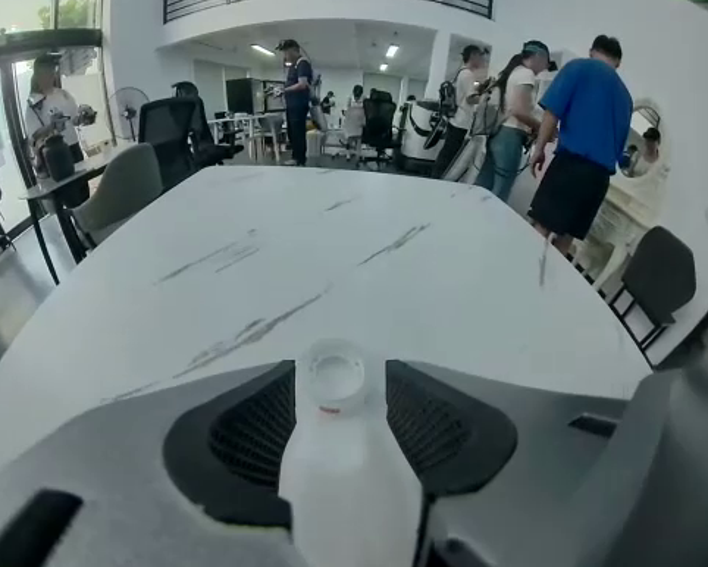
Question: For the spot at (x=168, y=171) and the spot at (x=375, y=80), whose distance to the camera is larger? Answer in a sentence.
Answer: The spot at (x=375, y=80) is the farther one.

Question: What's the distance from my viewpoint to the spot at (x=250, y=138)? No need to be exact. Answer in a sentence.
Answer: The camera is 107 inches from the spot at (x=250, y=138).

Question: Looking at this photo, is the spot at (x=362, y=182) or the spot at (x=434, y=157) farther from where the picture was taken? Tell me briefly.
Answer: The spot at (x=434, y=157), I'd say.

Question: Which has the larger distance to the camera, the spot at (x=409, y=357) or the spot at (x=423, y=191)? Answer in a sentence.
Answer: The more distant is the spot at (x=423, y=191).

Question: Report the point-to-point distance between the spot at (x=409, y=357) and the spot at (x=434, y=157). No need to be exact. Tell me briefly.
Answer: About 137 inches.

